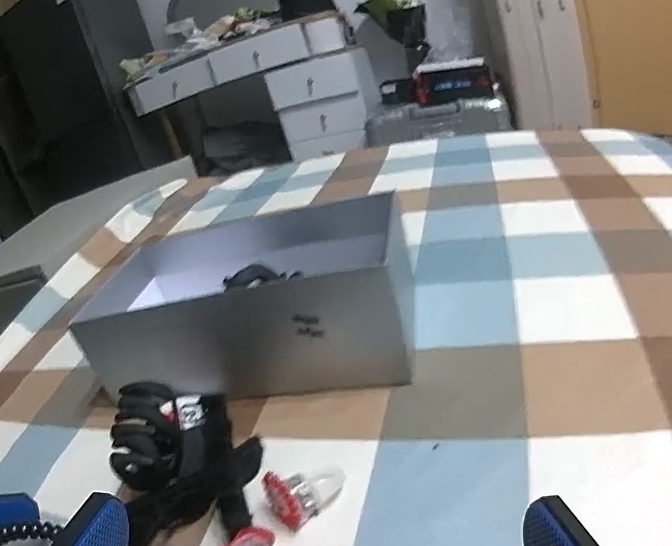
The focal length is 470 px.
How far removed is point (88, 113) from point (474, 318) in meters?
2.16

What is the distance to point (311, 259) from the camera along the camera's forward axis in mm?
301

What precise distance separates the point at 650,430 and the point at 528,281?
0.13 m

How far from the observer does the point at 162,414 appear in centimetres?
18.3

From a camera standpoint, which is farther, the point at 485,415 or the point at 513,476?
the point at 485,415

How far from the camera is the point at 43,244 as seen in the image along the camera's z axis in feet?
1.89

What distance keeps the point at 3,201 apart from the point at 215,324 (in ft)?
9.43

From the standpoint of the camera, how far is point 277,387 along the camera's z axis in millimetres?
232

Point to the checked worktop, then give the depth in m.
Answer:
(586, 366), 0.197 m

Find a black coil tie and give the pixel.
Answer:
(13, 537)

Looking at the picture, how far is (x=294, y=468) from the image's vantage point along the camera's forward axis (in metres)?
0.19

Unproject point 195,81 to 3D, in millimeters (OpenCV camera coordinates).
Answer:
(-550, -790, 1753)

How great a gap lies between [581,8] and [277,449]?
7.342 ft

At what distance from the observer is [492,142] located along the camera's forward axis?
55.5 cm

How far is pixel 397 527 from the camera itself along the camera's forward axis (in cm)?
15.1

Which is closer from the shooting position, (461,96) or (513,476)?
(513,476)

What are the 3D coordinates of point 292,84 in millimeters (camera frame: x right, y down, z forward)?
(-159, -721, 1703)

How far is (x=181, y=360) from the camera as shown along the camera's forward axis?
0.760 ft

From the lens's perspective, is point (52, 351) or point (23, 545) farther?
point (52, 351)
